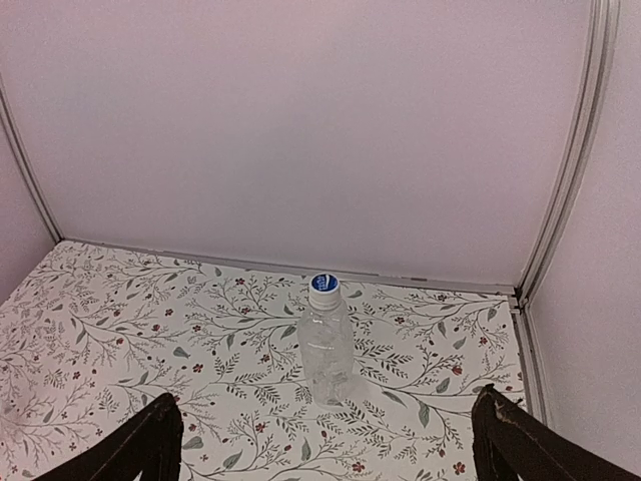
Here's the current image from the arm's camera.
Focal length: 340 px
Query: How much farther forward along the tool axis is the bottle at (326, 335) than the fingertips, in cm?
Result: Roughly 20.6 cm.
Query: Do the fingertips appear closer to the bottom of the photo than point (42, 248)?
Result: Yes.
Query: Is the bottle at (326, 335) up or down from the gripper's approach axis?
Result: Down.
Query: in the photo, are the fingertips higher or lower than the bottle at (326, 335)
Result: Lower.
